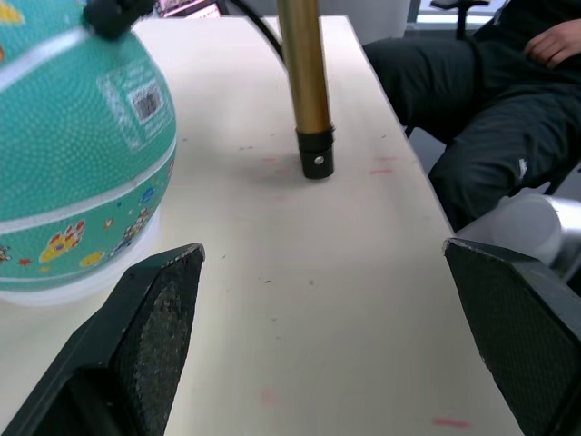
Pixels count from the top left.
Operator: Distance of the surface at <134, 336> from the lens?
Robot: About 6.1 cm
Operator: which of the surface at <136, 85> and the surface at <31, 237> does the camera see from farther away
Robot: The surface at <136, 85>
Operator: Next: the surface at <49, 140> or the surface at <520, 181>, which is closer to the camera?
Robot: The surface at <49, 140>
Operator: Checking: how far is the surface at <39, 193> from my camera right now?
Robot: About 13.6 cm
